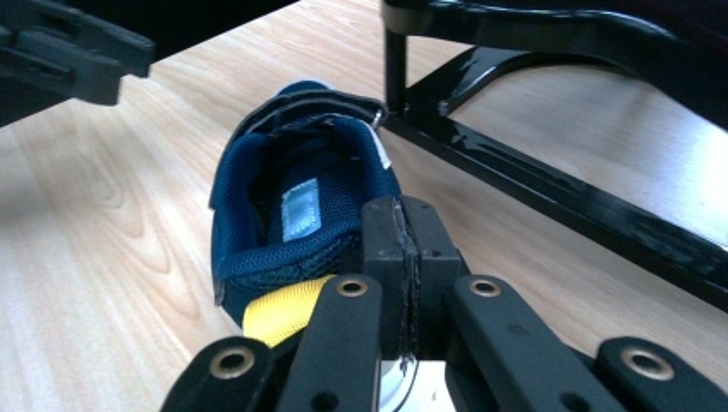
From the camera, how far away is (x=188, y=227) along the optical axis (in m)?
0.240

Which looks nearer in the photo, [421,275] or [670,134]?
[421,275]

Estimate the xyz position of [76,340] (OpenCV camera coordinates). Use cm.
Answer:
(-15.1, 7.1, 19.5)

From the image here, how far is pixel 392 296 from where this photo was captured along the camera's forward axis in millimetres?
80

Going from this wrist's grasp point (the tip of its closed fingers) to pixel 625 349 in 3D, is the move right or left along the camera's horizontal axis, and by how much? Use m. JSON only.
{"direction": "right", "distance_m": 0.031}

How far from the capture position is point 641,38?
145 millimetres

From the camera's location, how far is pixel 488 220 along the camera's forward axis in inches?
8.89

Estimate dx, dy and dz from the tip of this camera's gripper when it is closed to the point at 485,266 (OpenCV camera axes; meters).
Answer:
(0.059, 0.025, 0.093)

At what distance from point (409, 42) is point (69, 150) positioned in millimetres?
321

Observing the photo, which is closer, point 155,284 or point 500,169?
point 155,284

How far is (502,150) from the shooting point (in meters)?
0.247

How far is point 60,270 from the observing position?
0.225 meters

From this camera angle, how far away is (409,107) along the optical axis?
28.3 cm

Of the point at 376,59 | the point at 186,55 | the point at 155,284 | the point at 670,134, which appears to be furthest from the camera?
the point at 186,55

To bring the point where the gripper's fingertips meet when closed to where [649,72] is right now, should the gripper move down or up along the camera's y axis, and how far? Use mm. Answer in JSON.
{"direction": "up", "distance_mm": 62}

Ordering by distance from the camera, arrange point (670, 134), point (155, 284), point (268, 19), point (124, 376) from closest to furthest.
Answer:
1. point (124, 376)
2. point (155, 284)
3. point (670, 134)
4. point (268, 19)

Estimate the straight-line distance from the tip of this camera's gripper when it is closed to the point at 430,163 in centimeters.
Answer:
15.8

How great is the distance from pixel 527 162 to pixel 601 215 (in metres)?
0.053

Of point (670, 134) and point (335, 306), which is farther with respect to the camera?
point (670, 134)

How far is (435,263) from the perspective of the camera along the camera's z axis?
0.078 metres

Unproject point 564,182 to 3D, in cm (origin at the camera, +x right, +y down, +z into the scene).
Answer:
(12.3, -1.4, 22.6)

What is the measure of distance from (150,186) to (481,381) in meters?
0.272

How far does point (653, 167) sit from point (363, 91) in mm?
221

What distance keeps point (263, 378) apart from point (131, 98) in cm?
37.8

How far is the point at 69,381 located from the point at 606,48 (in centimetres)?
29.1

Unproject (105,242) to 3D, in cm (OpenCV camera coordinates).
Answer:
(-16.4, 2.3, 23.6)

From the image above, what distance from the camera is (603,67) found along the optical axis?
319 mm
